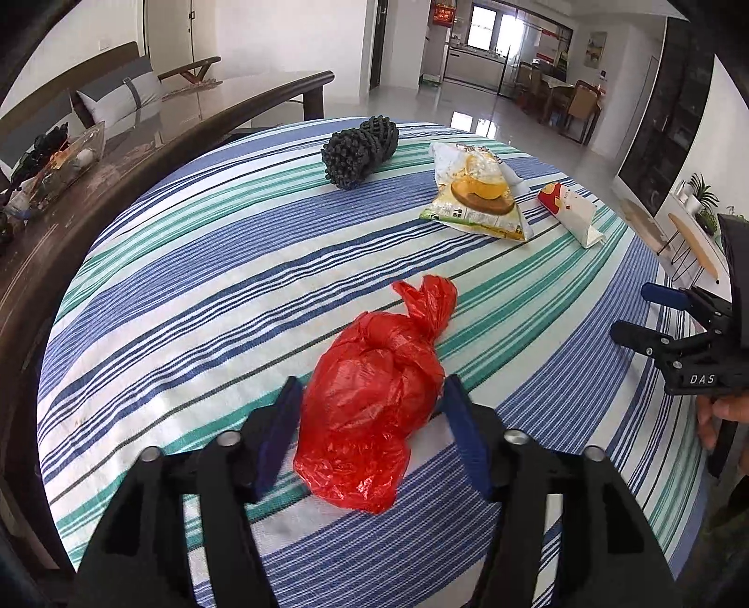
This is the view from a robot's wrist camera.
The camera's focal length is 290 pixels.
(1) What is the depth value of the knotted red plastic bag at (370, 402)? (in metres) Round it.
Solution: about 0.10 m
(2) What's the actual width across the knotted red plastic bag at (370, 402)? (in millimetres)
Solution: about 50 mm
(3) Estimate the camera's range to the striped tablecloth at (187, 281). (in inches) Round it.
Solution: about 6 in
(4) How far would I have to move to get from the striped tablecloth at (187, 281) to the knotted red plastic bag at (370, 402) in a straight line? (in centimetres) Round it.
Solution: about 14 cm
